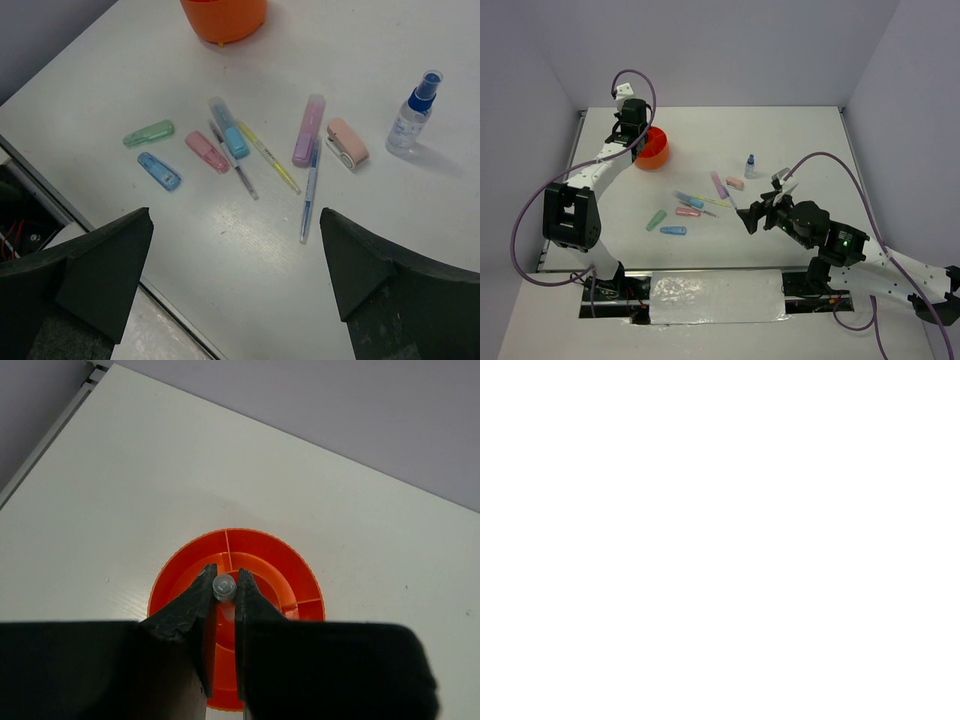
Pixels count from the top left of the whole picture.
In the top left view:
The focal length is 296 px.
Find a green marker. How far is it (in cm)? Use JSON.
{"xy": [148, 133], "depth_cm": 47.3}
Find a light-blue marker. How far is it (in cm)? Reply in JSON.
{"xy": [230, 127], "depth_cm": 44.5}
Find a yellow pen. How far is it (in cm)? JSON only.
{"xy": [271, 158], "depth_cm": 41.8}
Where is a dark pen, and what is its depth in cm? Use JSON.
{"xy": [234, 161], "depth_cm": 42.7}
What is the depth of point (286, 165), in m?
0.41
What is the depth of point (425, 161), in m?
0.38
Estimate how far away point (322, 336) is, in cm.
31.9
